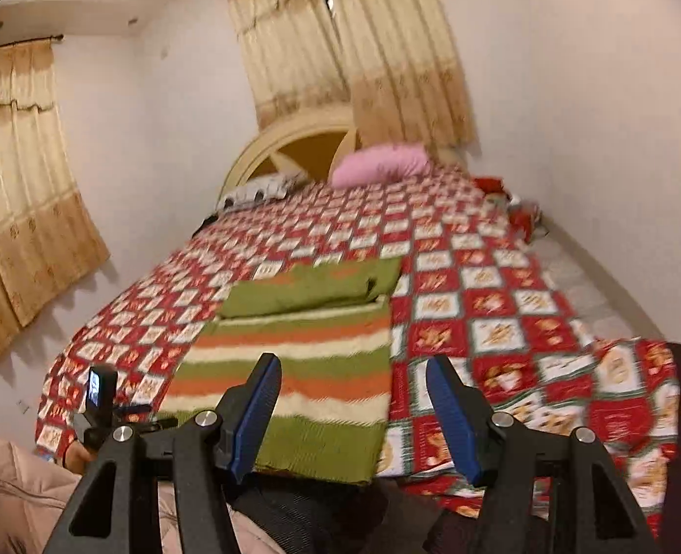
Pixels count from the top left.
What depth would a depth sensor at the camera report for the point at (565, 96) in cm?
112.8 centimeters.
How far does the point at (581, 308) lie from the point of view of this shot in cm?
110.5 centimeters.
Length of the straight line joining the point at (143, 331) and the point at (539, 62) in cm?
243.8 centimeters.
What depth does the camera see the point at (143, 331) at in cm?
73.8 centimeters.
